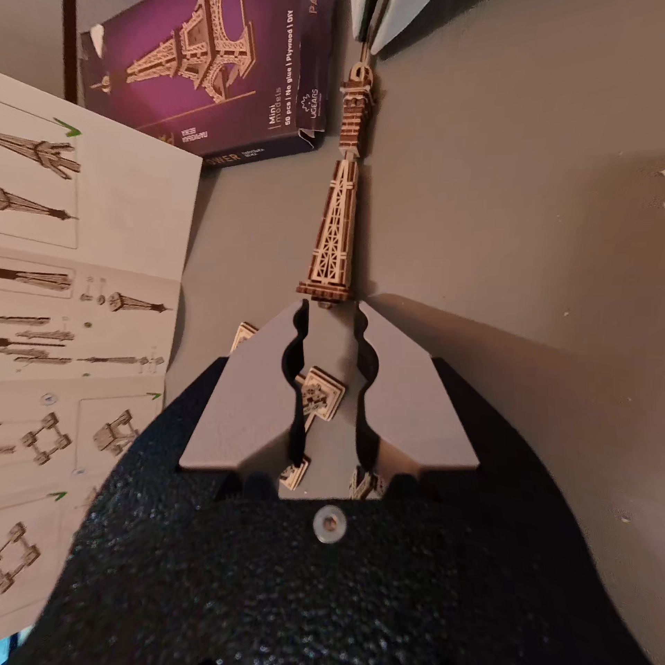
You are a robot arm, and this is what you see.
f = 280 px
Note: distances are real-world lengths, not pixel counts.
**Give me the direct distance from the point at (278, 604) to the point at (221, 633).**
8 millimetres

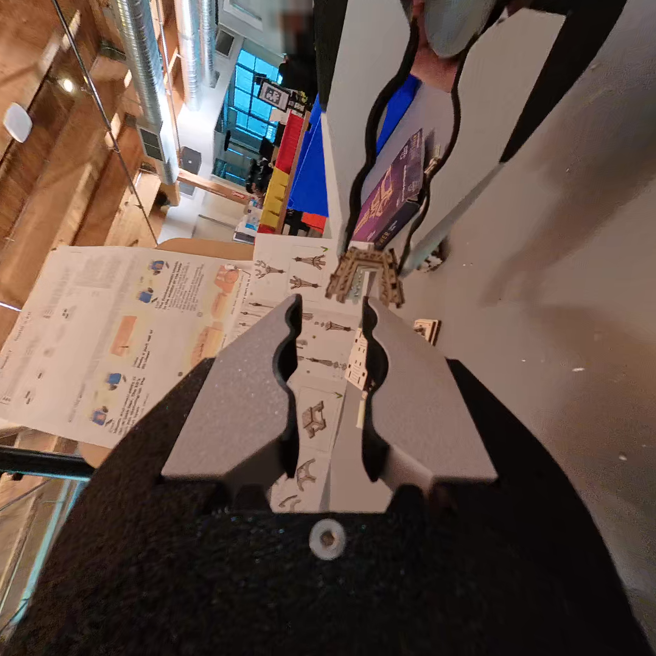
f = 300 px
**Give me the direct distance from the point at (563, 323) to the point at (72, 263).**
668 millimetres

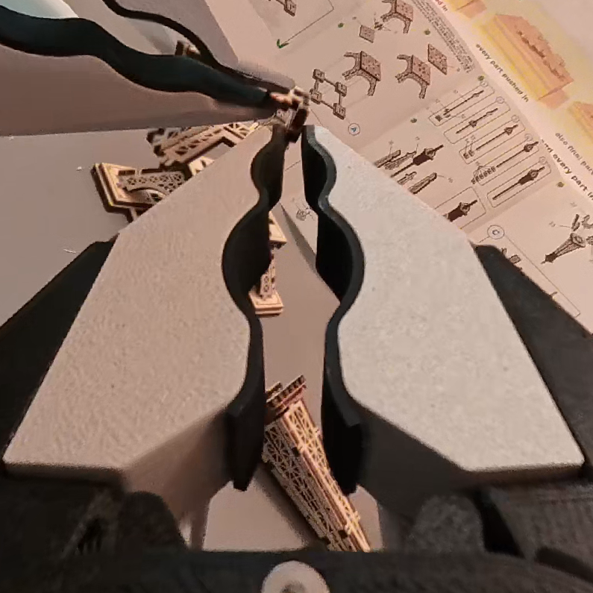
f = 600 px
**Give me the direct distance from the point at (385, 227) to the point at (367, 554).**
53 millimetres

